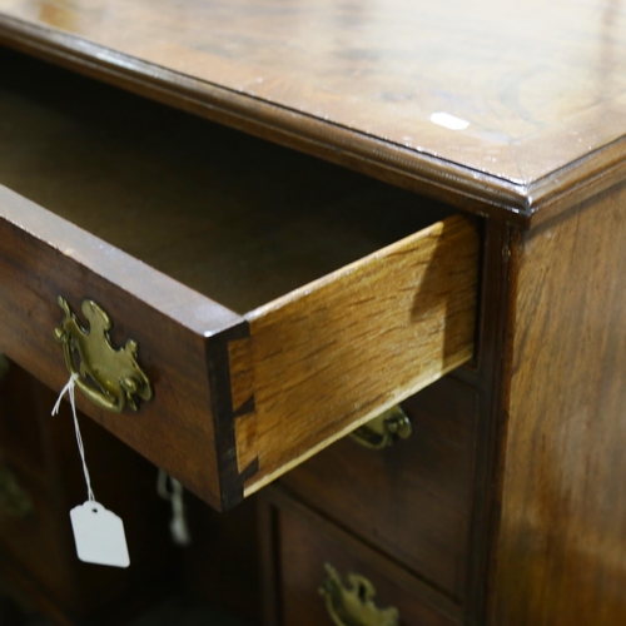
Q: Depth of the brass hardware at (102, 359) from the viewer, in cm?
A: 73.0 centimetres
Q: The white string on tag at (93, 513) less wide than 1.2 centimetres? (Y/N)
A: N
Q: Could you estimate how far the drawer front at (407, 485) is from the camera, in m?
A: 0.898 metres
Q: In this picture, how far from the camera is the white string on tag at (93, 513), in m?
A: 0.829 metres
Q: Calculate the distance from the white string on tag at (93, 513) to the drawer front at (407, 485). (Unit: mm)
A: 207 millimetres
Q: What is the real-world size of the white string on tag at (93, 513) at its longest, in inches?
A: 4.6 inches
